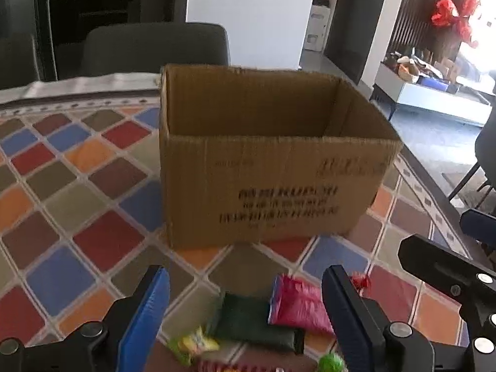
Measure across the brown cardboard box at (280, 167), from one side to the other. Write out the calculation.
Physical span ~ 20.0 cm
Opposite edges: (280, 71), (280, 238)
Apparent span = 238 - 71 = 167 px
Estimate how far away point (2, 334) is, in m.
0.21
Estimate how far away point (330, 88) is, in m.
0.38
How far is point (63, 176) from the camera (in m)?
0.38
